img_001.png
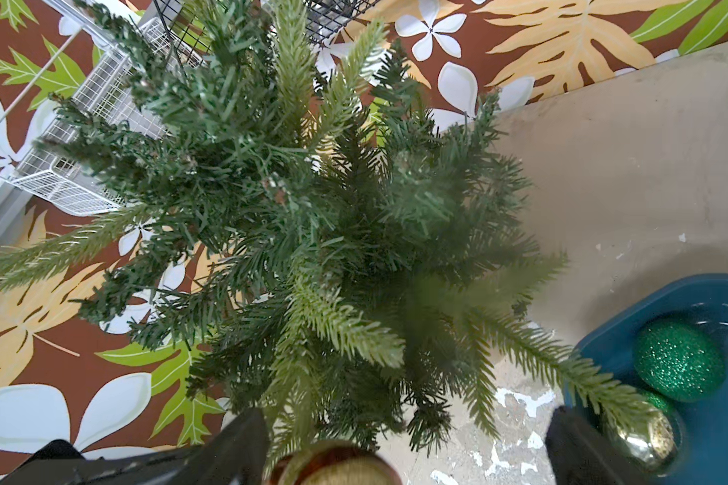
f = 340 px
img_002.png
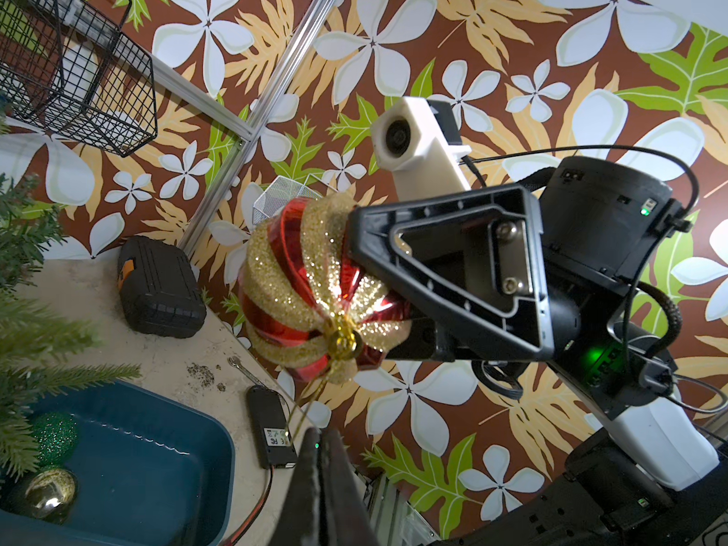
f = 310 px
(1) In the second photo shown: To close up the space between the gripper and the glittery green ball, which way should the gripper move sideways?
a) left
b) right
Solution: a) left
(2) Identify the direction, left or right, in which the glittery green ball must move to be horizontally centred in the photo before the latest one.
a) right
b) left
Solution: b) left
